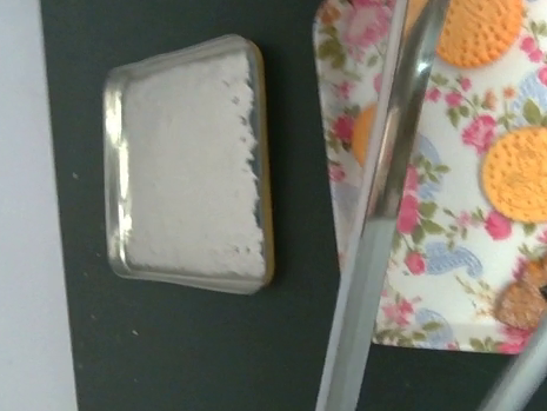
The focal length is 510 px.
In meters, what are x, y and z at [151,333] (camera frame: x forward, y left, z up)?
(0.468, 0.110, -0.116)

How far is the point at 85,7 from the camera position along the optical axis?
0.506 m

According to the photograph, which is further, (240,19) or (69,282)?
(69,282)

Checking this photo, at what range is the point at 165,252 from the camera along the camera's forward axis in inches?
17.43

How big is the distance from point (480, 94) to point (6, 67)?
49.4 cm

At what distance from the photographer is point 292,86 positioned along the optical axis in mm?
350

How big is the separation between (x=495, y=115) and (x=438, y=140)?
0.034 meters

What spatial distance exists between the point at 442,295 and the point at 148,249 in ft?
0.882

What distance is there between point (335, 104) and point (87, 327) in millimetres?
371

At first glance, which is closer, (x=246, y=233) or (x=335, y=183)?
(x=335, y=183)

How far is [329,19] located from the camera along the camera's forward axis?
1.036 ft

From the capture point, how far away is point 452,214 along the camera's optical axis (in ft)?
0.917

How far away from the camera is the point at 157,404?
18.49 inches

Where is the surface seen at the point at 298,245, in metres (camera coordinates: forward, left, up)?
(0.355, -0.018, -0.028)

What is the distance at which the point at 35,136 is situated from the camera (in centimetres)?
57.5

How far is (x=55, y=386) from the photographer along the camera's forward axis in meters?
0.573

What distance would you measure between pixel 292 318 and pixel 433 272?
4.51 inches

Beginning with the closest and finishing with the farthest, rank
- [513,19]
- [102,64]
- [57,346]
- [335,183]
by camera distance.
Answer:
[513,19]
[335,183]
[102,64]
[57,346]

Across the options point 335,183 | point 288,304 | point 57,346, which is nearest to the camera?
point 335,183

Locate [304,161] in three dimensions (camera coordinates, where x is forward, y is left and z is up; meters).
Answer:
(0.348, -0.021, 0.029)

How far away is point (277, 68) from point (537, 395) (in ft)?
0.846

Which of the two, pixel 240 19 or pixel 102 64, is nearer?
pixel 240 19

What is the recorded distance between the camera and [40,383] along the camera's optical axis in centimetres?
56.1
